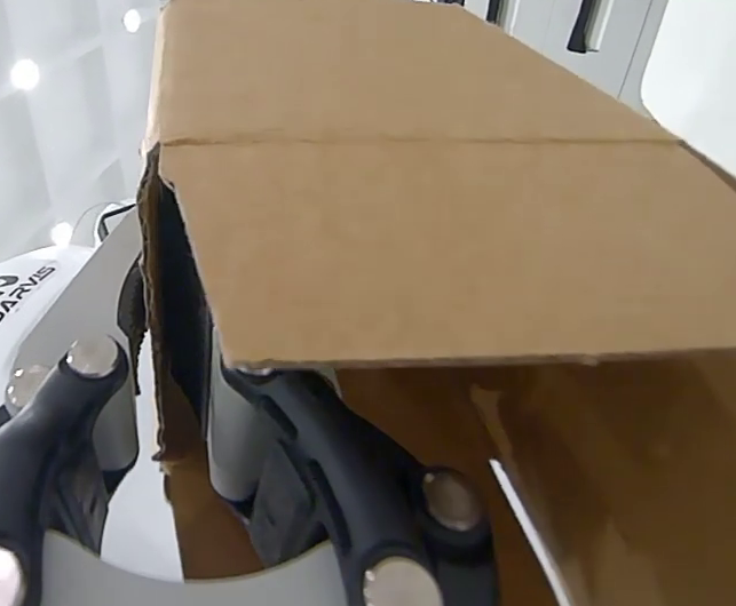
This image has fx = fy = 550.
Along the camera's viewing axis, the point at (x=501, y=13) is 0.940 m out.
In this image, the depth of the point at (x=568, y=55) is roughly 0.975 m.
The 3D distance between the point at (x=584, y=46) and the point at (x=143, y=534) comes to 0.977 m.
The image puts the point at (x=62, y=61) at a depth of 4.772 m.
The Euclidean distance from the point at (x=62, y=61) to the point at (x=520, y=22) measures 5.398 m.
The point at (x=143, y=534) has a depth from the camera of 0.331 m.
